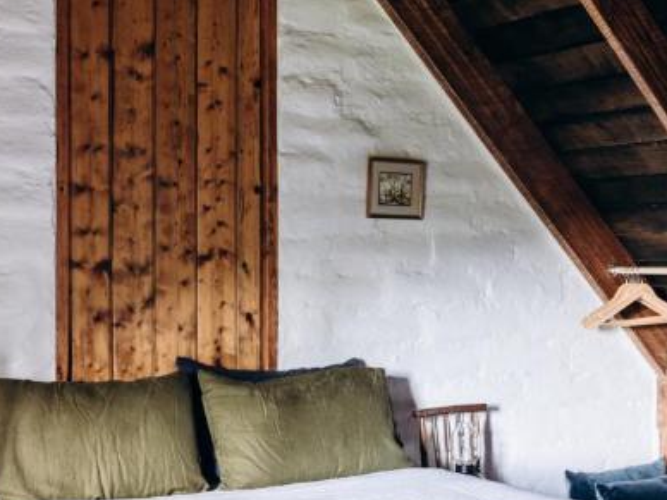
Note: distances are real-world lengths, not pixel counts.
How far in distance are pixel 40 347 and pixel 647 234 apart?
2.43 metres

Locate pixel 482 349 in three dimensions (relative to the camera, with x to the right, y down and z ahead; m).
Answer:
(0.59, 0.40, 4.69)

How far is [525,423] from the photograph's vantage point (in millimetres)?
4814

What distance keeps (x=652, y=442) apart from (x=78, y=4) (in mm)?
3089

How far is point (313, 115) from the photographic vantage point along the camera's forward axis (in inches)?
168

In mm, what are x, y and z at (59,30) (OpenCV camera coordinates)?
(-869, -697, 3757)

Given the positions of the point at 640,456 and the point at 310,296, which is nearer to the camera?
the point at 310,296

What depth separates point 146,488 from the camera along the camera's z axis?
3.46 meters

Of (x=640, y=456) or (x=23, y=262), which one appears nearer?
(x=23, y=262)

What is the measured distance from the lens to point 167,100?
13.0 feet

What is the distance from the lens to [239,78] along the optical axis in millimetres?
4125

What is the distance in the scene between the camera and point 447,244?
15.1 ft

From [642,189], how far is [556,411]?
101 cm

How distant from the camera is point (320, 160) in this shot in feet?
14.0

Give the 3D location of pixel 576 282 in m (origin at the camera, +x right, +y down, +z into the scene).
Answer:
(1.03, 0.14, 4.96)

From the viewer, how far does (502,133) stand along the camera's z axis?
15.1 feet

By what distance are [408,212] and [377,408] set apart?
86 centimetres

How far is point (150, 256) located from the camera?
3914mm

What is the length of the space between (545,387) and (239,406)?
164cm

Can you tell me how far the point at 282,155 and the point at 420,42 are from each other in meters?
0.72
